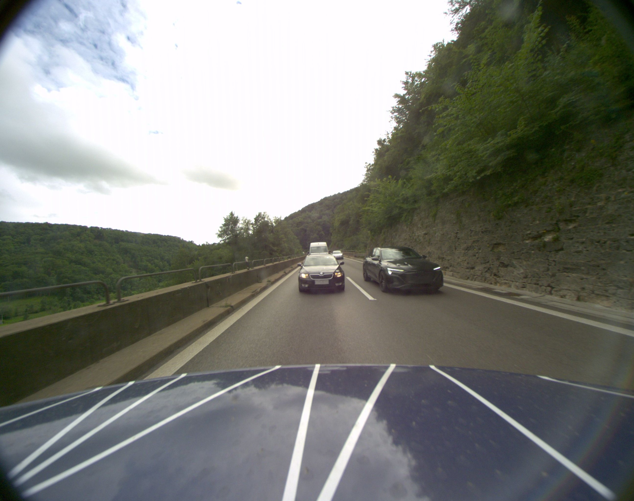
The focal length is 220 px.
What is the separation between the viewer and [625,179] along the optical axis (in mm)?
4990

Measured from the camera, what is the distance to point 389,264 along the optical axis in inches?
355

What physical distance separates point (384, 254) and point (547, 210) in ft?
18.4

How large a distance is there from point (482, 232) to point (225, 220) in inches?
3016

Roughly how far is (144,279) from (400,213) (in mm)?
82079

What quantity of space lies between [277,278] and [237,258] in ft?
219

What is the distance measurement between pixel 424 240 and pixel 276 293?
1013 cm

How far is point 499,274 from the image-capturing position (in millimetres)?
7810

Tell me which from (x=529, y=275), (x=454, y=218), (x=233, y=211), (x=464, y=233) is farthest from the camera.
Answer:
(x=233, y=211)

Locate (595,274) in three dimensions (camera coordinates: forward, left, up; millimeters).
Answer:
(5150, -6413, -500)

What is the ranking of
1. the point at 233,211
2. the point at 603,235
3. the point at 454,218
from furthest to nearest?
1. the point at 233,211
2. the point at 454,218
3. the point at 603,235

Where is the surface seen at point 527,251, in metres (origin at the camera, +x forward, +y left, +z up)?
(6.99, -6.56, 0.04)

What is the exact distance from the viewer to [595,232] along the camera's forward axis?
5.29 metres

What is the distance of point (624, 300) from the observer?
4583 millimetres

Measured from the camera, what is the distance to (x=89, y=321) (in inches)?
128

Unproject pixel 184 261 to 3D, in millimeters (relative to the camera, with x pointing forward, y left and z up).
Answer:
(69802, 42068, -2579)

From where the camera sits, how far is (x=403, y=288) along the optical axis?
9.09 meters

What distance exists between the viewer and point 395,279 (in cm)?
875

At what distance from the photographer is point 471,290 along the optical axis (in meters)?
8.38

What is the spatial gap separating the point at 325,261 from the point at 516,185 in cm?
812

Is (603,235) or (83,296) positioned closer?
(83,296)

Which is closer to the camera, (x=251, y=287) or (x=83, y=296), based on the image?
(x=83, y=296)

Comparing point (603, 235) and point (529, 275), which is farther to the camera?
point (529, 275)
